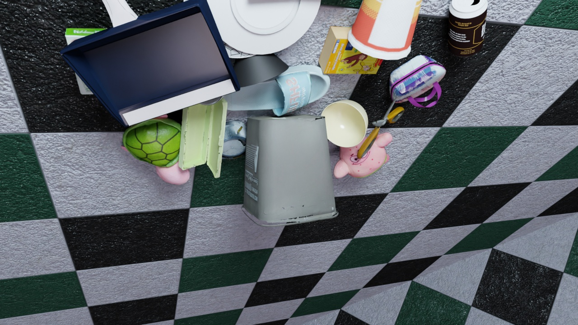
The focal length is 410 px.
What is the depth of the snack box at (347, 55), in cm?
87.1
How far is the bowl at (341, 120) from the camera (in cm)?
101.9
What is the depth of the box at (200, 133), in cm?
89.1
